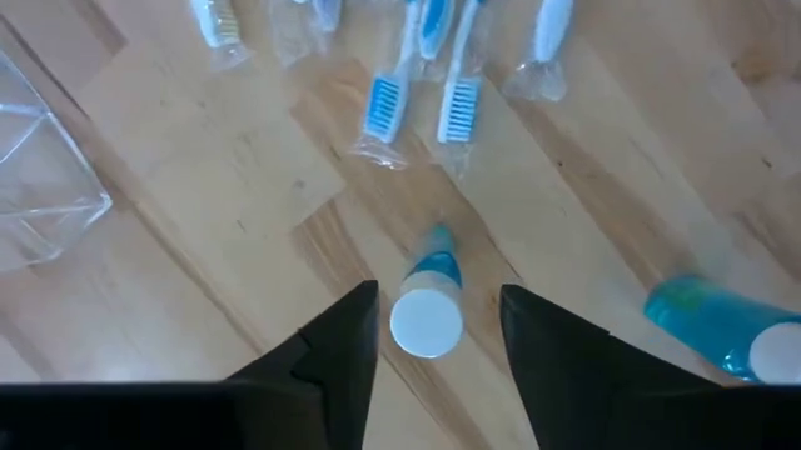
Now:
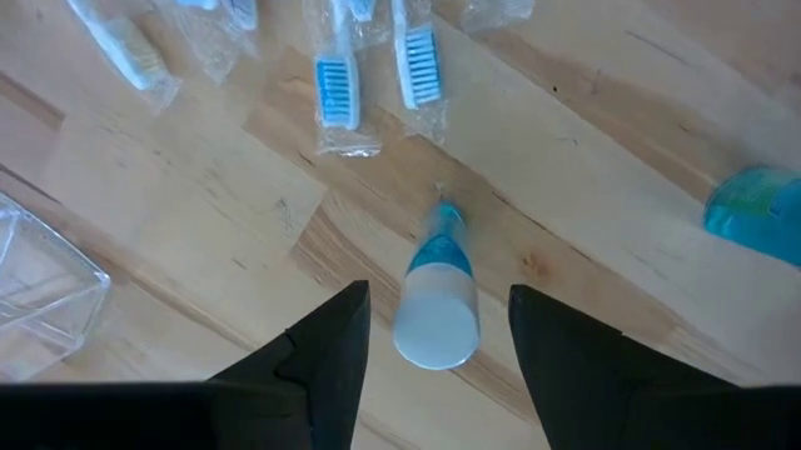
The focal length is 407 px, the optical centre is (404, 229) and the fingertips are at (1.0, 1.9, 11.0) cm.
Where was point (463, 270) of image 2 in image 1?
[457, 284]
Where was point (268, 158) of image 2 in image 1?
[302, 142]
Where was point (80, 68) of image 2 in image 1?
[159, 8]
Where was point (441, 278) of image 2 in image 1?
[441, 284]
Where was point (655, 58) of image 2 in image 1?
[643, 166]
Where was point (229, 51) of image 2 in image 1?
[305, 43]
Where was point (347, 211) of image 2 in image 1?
[355, 210]
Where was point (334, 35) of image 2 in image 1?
[398, 61]
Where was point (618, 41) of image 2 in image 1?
[620, 143]
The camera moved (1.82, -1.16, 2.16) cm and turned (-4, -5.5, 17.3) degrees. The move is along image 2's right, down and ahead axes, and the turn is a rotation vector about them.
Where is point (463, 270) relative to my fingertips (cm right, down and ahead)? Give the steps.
In image 1: (457, 284)
Lens distortion: small
With the camera's turn undone = (457, 284) rotated by (4, 5.5, -17.3) degrees = (506, 232)
Parallax in x = 506 − 463 = 43 px
Pixels from centre = 506 − 404 = 102 px
Depth = (focal length × move right − pixels from centre × move ahead) ÷ parallax = (407 × 1.82 − 102 × 2.16) ÷ 43 = (740.74 − 220.32) ÷ 43 = 520.42 ÷ 43 = 12.1 cm
Right of the camera = (x − centre x) × depth ÷ focal length = (463 − 404) × 12.1 ÷ 407 = 1.8 cm
Down from the camera = (y − centre y) × depth ÷ focal length = (270 − 229) × 12.1 ÷ 407 = 1.2 cm
From the fingertips = (right, down, depth) − fingertips = (1.8, 1.2, 12.1) − (1.0, 1.9, 11.0) = (0.8, -0.7, 1.1) cm
Would the fingertips close on that exact spot? maybe
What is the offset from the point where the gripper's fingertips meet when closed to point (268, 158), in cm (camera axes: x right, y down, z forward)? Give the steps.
In image 1: (302, 142)
Lens distortion: small
With the camera's turn undone = (302, 142) rotated by (4, 5.5, -17.3) degrees = (316, 143)
Parallax in x = 316 − 268 = 48 px
Pixels from centre = 316 − 404 = -88 px
Depth = (focal length × move right − pixels from centre × move ahead) ÷ parallax = (407 × 1.82 − (-88) × 2.16) ÷ 48 = (740.74 − (-190.08)) ÷ 48 = 930.82 ÷ 48 = 19.4 cm
Right of the camera = (x − centre x) × depth ÷ focal length = (268 − 404) × 19.4 ÷ 407 = -6.5 cm
Down from the camera = (y − centre y) × depth ÷ focal length = (158 − 229) × 19.4 ÷ 407 = -3.4 cm
From the fingertips = (right, down, depth) − fingertips = (-6.5, -3.4, 19.4) − (1.0, 1.9, 11.0) = (-7.5, -5.3, 8.4) cm
Would the fingertips close on that exact spot? no
